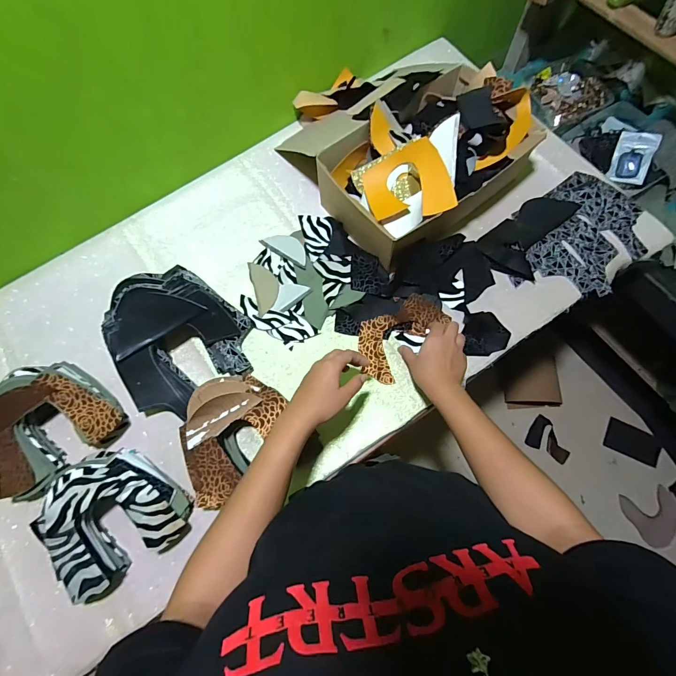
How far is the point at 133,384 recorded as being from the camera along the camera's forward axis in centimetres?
53.6

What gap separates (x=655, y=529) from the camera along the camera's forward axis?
1.147 meters

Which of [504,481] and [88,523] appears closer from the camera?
[504,481]

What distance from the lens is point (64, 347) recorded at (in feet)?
2.037

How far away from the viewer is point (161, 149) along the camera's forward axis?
647mm

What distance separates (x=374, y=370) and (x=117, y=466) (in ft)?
1.262

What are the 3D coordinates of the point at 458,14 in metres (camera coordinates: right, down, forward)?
(0.243, -0.654, 0.733)

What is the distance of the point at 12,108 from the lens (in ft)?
1.546

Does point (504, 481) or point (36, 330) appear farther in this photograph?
point (36, 330)

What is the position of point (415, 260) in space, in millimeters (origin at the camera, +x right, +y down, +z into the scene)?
(126, -126, 591)

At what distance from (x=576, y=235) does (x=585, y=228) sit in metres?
0.020

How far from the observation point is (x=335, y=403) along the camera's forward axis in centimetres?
43.7

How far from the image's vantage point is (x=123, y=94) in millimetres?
557

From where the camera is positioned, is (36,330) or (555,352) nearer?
(36,330)

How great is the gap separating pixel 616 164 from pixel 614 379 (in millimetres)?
793

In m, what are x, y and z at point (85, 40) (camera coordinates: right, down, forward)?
(-0.337, -0.397, 0.484)

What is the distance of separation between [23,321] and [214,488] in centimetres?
45.6

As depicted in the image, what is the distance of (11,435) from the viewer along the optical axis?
1.691 ft

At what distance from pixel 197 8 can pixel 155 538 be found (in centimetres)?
75.1

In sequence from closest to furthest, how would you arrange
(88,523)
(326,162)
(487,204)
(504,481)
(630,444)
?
1. (504,481)
2. (88,523)
3. (326,162)
4. (487,204)
5. (630,444)

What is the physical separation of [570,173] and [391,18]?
0.432 m

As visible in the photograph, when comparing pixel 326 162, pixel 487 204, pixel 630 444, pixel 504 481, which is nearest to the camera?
pixel 504 481

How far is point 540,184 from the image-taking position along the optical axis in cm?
65.4
